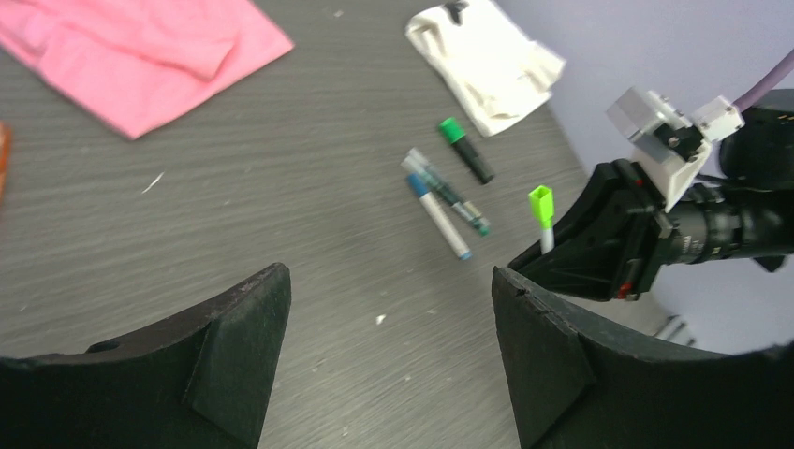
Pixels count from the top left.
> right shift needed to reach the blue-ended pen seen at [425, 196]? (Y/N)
Y.
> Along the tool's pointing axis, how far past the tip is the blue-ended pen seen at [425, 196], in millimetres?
262 mm in the pointing direction.
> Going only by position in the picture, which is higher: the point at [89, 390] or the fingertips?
The fingertips are higher in the picture.
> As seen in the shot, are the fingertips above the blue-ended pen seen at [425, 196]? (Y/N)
N.
